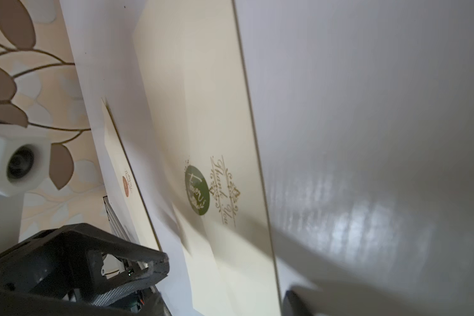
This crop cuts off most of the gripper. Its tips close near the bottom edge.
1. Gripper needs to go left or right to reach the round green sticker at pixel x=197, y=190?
Left
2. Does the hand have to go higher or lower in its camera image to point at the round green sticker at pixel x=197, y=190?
Up
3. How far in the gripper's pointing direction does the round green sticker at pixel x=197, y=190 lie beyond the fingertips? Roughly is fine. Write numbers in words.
Six centimetres
